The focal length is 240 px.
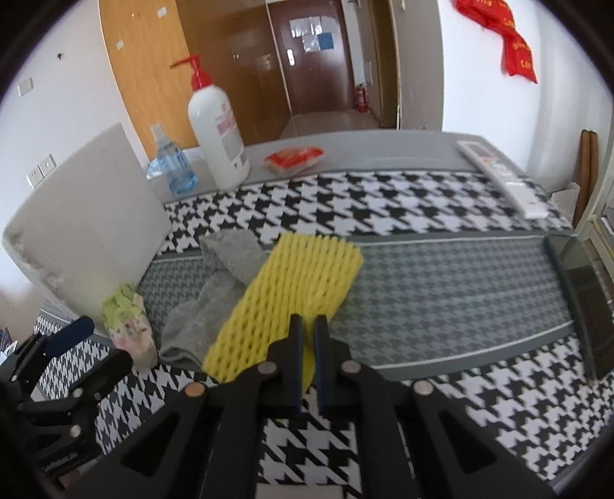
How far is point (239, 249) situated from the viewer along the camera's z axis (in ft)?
0.629

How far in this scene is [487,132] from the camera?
2.858 ft

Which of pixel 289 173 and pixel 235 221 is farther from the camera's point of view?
pixel 289 173

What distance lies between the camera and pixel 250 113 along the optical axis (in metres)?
1.685

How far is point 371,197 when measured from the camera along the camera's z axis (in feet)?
0.786

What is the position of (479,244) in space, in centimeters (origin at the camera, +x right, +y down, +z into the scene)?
(15.9, -1.6, 17.4)

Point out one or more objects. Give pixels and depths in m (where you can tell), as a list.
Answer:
- table [441, 299]: 0.150 m
- grey sock [215, 303]: 0.169 m
- white remote [503, 177]
- yellow foam net [292, 296]

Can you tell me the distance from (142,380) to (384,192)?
0.301 metres

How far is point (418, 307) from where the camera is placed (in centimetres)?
15.1

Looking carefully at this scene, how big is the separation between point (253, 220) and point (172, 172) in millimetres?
197

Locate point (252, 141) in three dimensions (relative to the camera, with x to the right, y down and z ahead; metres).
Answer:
(-0.458, -0.996, 1.732)

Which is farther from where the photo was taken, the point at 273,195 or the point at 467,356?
the point at 273,195

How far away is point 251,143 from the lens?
5.660 feet

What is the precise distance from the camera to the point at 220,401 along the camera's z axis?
65mm

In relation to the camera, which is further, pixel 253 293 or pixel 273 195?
pixel 273 195

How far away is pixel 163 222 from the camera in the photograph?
0.254m

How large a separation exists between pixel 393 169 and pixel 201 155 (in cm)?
122.6

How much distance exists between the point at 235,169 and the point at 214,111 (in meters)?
0.086
